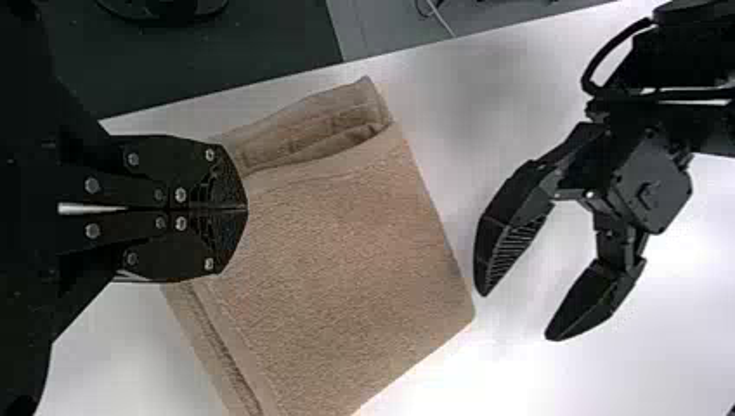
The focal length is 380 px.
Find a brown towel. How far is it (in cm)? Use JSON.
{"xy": [335, 302], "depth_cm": 25.1}
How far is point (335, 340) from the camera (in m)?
0.25
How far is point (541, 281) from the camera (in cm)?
38.0
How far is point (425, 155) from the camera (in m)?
0.32
